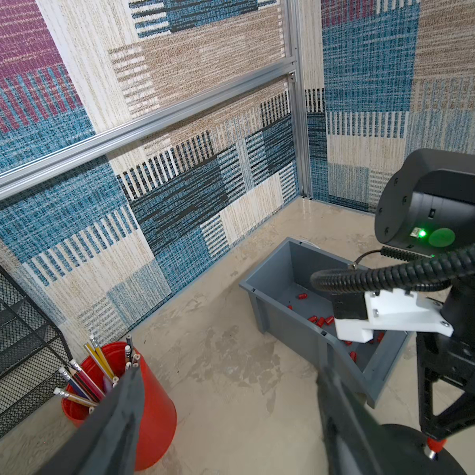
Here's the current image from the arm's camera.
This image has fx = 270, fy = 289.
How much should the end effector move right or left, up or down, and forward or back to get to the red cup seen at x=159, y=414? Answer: left: 11cm, then down: 31cm, then forward: 17cm
